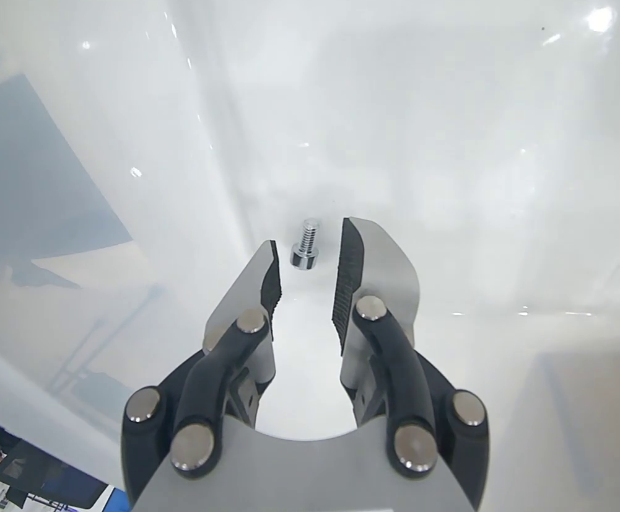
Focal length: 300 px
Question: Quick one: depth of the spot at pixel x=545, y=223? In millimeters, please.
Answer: 103 millimeters.

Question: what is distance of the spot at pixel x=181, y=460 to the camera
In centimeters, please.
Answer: 5.8 centimeters.

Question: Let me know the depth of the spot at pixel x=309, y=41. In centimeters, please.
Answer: 8.0 centimeters.

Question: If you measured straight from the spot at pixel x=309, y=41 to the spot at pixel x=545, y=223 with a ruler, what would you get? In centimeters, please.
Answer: 10.2 centimeters.

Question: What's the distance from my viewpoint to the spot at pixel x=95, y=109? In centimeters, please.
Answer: 11.0 centimeters.

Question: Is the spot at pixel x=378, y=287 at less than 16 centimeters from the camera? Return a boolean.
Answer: True

